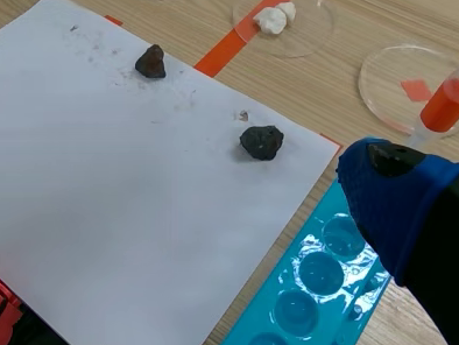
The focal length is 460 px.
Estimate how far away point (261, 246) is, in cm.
29.3
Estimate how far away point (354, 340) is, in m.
0.243
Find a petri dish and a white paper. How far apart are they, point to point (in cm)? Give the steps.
Petri dish: pixel (312, 28), depth ≈ 40.4 cm
White paper: pixel (124, 212), depth ≈ 30.8 cm
Gap in the image plane ≈ 21.2 cm
Depth gap = 40.4 - 30.8 = 9.6 cm
Distance = √(gap in the image plane² + depth gap²) = √(21.2² + 9.6²) = 23.3 cm
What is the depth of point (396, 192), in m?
0.094
